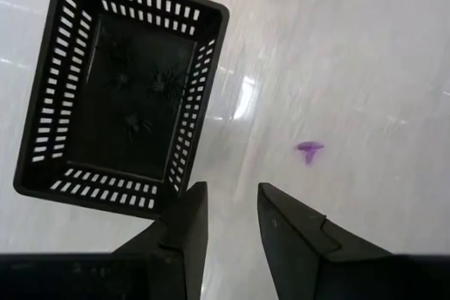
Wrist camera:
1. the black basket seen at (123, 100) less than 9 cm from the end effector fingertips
nope
